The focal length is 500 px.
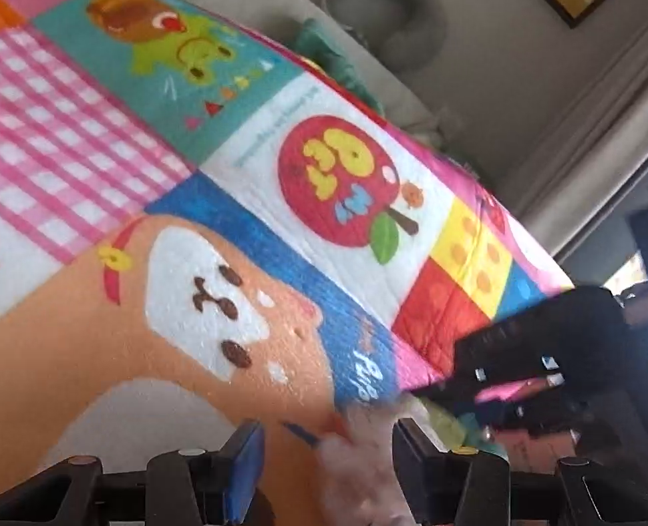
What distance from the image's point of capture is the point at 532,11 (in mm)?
1190

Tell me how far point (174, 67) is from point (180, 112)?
0.155 feet

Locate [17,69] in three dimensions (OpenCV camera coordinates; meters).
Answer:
(-0.207, -0.137, 0.275)

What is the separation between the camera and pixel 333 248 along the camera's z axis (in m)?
0.402

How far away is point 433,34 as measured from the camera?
117.8 cm

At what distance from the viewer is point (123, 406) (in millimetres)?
149

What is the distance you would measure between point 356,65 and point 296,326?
93.0cm

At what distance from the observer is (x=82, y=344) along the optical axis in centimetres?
15.8

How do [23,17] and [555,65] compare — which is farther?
[555,65]

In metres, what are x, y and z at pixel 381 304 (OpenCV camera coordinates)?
(0.048, 0.034, 0.409)

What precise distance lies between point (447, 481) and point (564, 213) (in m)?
0.917

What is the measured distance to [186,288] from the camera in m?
0.232

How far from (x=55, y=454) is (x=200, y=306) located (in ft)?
0.383

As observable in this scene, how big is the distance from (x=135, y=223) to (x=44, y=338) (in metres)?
0.110

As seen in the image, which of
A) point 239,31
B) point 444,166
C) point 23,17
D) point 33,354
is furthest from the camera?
point 444,166

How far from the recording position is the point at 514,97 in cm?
125.7

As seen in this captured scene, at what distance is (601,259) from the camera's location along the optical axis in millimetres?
1093

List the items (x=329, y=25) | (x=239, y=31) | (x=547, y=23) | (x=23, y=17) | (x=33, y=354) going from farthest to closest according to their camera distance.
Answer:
(x=547, y=23), (x=329, y=25), (x=239, y=31), (x=23, y=17), (x=33, y=354)

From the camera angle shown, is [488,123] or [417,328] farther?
[488,123]

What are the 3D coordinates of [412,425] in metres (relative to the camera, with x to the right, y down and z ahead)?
(0.024, 0.044, 0.130)

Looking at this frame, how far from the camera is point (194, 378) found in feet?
0.609

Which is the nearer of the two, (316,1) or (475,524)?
(475,524)
